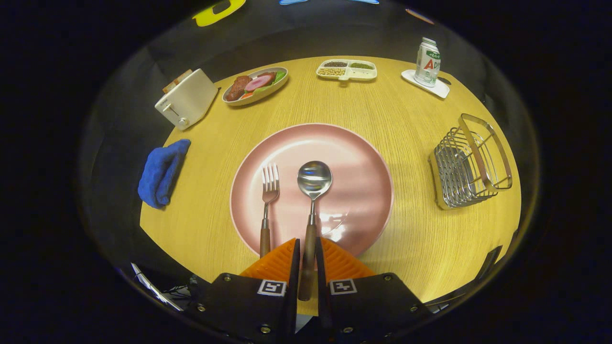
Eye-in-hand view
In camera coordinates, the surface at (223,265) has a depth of 18.2 centimetres.
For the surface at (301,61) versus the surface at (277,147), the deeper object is the surface at (301,61).
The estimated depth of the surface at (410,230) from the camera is 15.4 centimetres.
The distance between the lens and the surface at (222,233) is 20.0 centimetres.
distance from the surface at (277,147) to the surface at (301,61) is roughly 40.2 centimetres
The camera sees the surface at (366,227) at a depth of 15.0 centimetres.
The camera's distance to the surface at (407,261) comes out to 13.5 centimetres.
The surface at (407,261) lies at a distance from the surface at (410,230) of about 5.0 centimetres.
